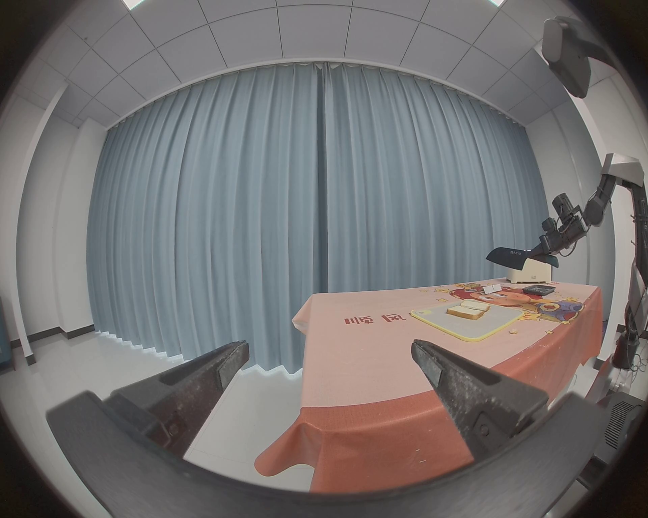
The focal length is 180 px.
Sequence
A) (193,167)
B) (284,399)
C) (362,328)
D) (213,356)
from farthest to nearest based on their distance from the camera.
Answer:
(193,167) > (284,399) > (362,328) > (213,356)

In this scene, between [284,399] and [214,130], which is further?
[214,130]

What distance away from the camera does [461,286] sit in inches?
25.73

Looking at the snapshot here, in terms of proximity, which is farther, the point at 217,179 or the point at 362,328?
the point at 217,179

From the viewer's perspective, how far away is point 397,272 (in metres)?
1.218

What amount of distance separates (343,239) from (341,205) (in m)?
0.234

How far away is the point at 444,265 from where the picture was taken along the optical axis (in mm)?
1222

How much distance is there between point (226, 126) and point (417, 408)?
1.834 meters

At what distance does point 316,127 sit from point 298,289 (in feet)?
4.010

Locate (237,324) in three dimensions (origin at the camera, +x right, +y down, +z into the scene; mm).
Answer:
(-629, 497, 1171)

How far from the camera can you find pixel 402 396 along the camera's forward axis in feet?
0.490

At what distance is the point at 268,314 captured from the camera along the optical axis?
1.189m

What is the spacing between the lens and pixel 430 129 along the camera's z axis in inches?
47.18

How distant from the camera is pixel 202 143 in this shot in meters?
1.127

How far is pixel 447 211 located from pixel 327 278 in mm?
1087

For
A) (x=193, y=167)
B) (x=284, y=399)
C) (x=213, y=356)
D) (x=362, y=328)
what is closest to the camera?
(x=213, y=356)

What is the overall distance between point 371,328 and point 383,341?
61mm

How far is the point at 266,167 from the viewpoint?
3.811 feet

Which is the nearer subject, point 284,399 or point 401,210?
point 284,399

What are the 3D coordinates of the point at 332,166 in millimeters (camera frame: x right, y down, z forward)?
(73, -641, 1159)

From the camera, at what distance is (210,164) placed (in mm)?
1143

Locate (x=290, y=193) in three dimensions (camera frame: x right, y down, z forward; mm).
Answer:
(-222, -439, 1164)

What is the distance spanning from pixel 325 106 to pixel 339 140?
34.9 cm
